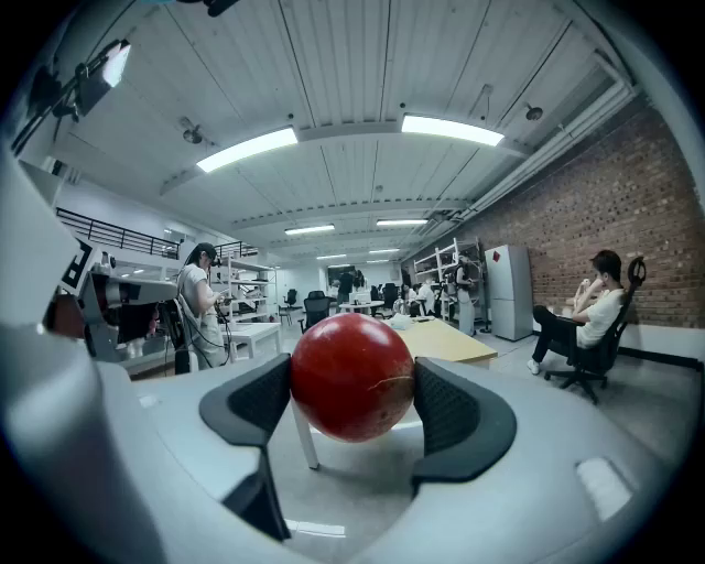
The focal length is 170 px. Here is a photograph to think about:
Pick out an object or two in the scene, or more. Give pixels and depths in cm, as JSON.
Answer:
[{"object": "red fruit", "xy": [354, 377], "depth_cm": 6.7}]

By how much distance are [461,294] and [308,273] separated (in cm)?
435.9

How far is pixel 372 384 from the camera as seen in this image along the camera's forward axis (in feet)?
0.218

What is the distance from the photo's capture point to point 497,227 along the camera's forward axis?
259.3 cm

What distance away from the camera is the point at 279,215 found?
3.364 metres

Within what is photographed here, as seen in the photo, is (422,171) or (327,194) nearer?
(422,171)

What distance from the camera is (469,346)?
2.242ft

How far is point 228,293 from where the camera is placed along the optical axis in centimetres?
278.0

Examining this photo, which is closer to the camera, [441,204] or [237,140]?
[237,140]

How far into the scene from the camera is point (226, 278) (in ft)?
9.661

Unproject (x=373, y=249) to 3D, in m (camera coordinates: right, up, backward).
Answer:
(0.652, 0.919, -5.177)

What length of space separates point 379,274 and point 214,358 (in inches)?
210.80

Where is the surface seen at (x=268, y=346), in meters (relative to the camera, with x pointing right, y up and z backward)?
(-1.764, -1.410, -3.103)

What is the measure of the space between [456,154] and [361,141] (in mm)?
1400

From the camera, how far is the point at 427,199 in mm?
3225

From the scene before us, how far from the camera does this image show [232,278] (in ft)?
10.169

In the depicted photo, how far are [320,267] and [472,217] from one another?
449.6cm

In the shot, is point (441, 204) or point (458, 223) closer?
point (441, 204)
